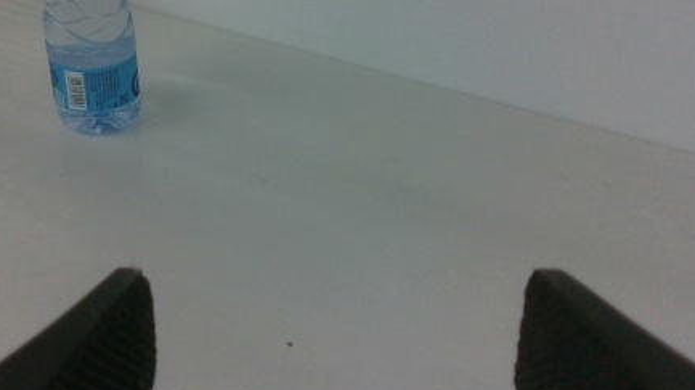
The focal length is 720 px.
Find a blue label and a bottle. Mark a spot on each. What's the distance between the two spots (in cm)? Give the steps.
Blue label: pixel (95, 90), depth ≈ 54.9 cm
Bottle: pixel (87, 15), depth ≈ 52.4 cm
Gap across the image ≈ 5.3 cm
Depth gap = 54.9 - 52.4 = 2.5 cm
Straight-line distance = sqrt(gap across the image^2 + depth gap^2) = sqrt(5.3^2 + 2.5^2) = 5.9 cm
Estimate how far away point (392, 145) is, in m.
0.584
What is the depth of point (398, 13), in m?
0.654
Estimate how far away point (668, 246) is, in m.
0.491
